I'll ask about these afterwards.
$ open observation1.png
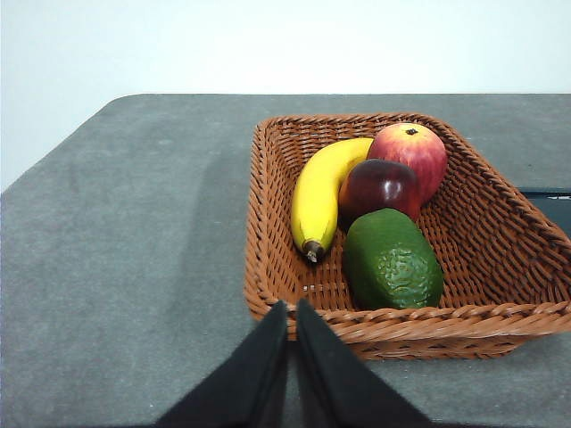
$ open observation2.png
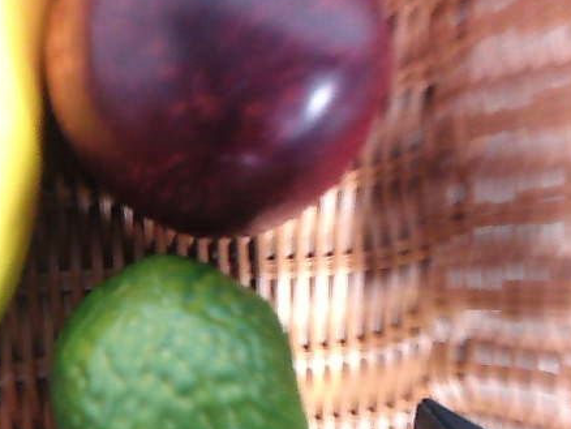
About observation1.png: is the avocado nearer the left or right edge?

Right.

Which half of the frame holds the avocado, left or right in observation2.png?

Left.

